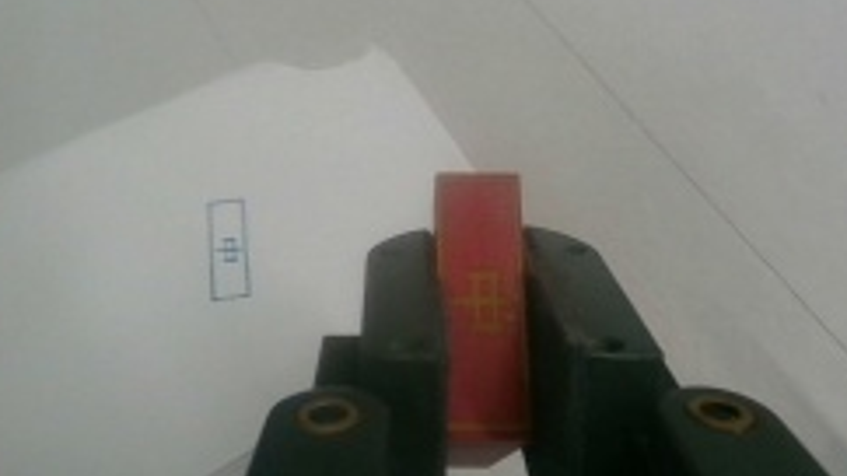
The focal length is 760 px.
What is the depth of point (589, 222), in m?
0.204
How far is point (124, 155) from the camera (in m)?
0.215
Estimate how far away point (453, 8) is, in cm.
24.2
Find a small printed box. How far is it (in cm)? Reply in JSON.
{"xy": [229, 250], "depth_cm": 20.1}
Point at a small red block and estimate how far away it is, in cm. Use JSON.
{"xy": [481, 313], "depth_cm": 9.4}
